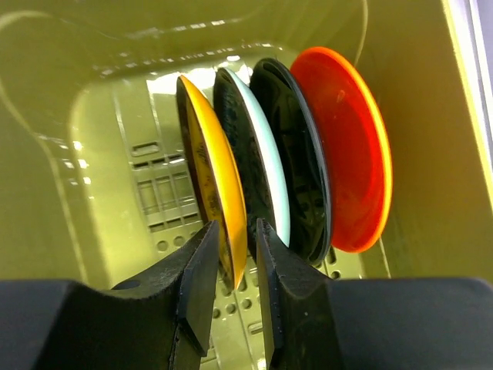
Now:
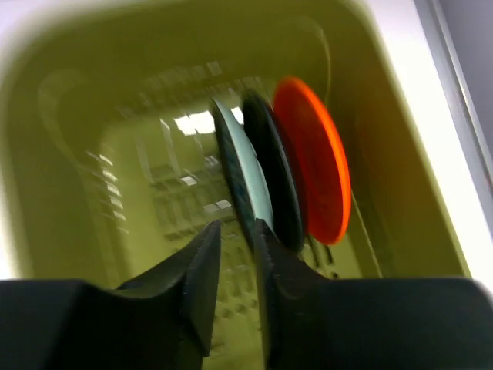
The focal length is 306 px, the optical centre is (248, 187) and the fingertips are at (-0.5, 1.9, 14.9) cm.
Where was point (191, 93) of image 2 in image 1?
[188, 55]
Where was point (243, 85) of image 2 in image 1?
[252, 50]
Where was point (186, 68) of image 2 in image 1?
[184, 26]
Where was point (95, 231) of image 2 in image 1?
[66, 220]
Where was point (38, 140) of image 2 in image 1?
out of view
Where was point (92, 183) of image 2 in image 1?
[58, 160]
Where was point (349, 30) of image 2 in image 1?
out of view
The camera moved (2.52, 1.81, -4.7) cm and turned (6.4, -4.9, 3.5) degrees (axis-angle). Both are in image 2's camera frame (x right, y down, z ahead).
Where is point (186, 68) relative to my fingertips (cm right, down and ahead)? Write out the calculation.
In image 1: (184, 26)
Lens distortion: small
With the camera's turn undone = (184, 26) rotated by (-6.4, 4.9, -3.5) degrees = (205, 72)
Parallax in x = 205 - 186 = 19 px
Pixels from centre = 205 - 248 = -43 px
Depth = (focal length × move right - pixels from centre × move ahead) / parallax = (306 × 2.52 - (-43) × (-4.7)) / 19 = (771.12 - 202.1) / 19 = 569.02 / 19 = 29.9 cm
Right of the camera = (x - centre x) × depth / focal length = (186 - 248) × 29.9 / 306 = -6.1 cm
Down from the camera = (y - centre y) × depth / focal length = (68 - 187) × 29.9 / 306 = -11.6 cm
Offset = (right, down, depth) - fingertips = (-6.1, -11.6, 29.9) - (-0.5, 1.9, 14.9) = (-5.6, -13.5, 15.0) cm
Would closing now pinch that exact spot? no
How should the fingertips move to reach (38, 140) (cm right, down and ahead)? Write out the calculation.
In image 1: out of view, so can't triangulate
Depth ≈ 22.3 cm
Right of the camera ≈ -15.5 cm
Down from the camera ≈ -3.4 cm
Offset = (right, down, depth) - fingertips = (-15.5, -3.4, 22.3) - (-0.5, 1.9, 14.9) = (-15.0, -5.3, 7.4) cm
Would closing now pinch that exact spot? no
